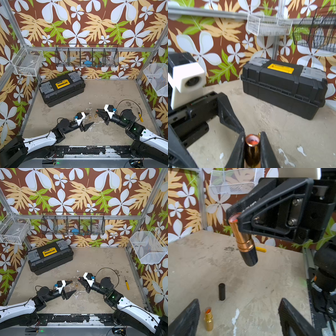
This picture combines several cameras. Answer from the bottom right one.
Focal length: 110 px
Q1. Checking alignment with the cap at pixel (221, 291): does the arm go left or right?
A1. To center on the cap at pixel (221, 291), the arm must translate left.

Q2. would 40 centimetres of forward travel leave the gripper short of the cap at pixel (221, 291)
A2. No.

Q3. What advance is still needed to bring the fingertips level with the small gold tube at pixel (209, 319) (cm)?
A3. Along the gripper's pointing direction, the small gold tube at pixel (209, 319) lies ahead of the fingertips by 7.9 centimetres.

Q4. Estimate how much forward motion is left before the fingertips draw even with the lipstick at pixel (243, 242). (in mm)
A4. The forward distance from the fingertips along the approach axis to the lipstick at pixel (243, 242) is 44 millimetres.

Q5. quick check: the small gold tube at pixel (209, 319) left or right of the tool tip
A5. From the hand's current position, the small gold tube at pixel (209, 319) is to the left.

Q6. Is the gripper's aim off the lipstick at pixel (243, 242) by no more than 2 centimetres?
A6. No.

